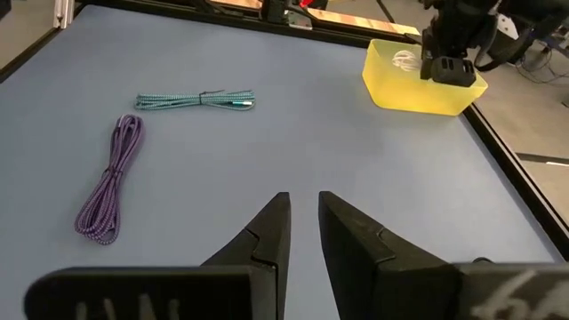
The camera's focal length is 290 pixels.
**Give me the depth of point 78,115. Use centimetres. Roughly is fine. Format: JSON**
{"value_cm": 36}

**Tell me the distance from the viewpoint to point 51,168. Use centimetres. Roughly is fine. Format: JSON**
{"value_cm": 30}

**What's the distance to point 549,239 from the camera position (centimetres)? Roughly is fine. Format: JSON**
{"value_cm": 36}

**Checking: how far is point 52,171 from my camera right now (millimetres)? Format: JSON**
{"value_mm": 302}

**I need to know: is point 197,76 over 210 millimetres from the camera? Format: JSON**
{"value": true}

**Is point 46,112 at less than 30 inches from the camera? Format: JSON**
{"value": true}

